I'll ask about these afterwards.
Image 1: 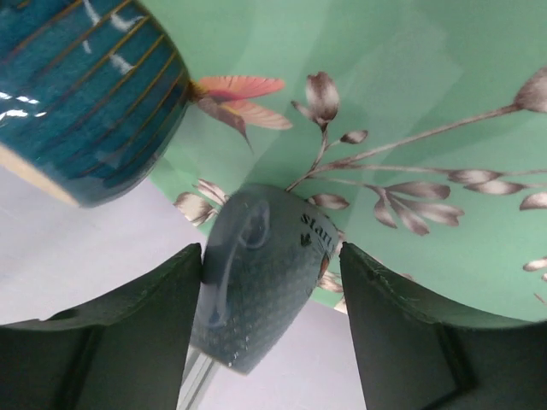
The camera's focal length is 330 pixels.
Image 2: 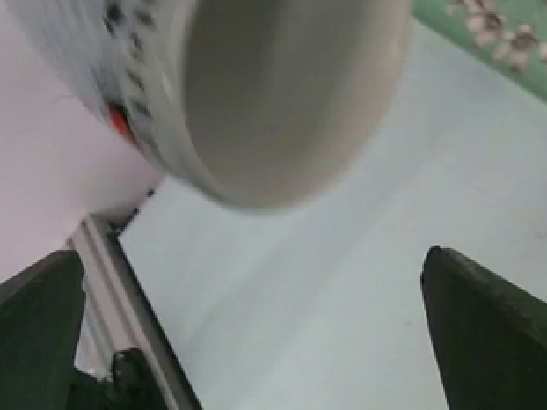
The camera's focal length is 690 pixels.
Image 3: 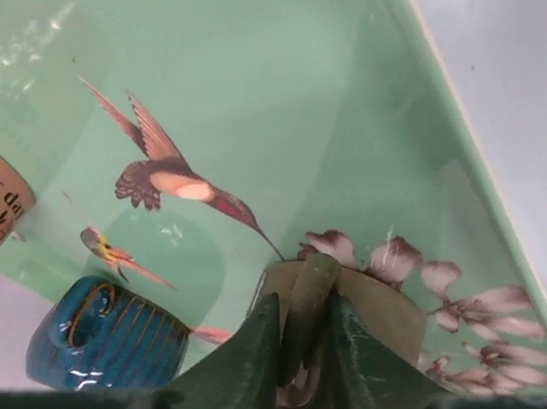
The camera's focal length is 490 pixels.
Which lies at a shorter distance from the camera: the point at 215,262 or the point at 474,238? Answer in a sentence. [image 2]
Between the point at 215,262 and the point at 474,238, the lens is nearest to the point at 474,238.
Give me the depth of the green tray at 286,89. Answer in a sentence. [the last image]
The depth of the green tray at 286,89 is 11.0 cm.
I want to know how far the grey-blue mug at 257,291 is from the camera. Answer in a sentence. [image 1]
The photo places the grey-blue mug at 257,291 at a depth of 15.3 cm.
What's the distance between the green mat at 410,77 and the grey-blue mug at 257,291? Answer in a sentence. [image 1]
The distance from the green mat at 410,77 to the grey-blue mug at 257,291 is 10.7 cm.
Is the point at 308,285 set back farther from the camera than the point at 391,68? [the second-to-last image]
Yep
